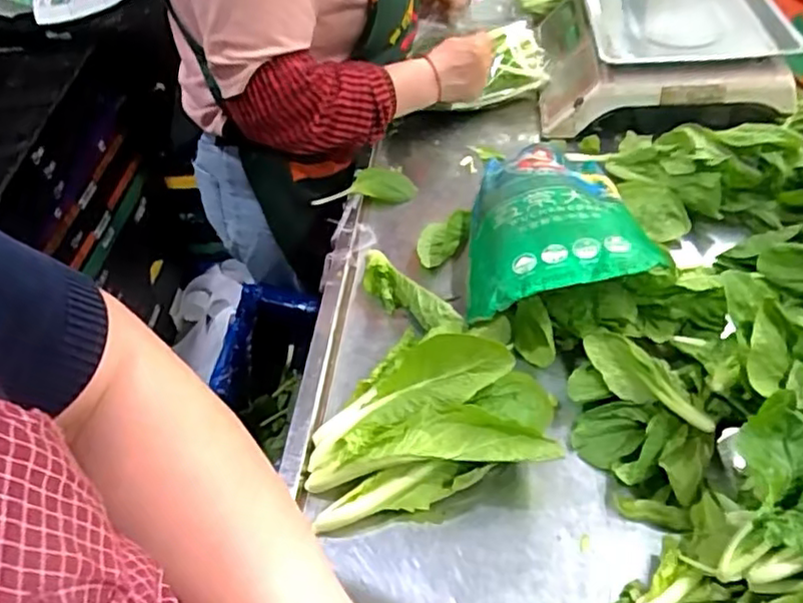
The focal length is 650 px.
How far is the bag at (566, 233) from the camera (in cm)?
69.3
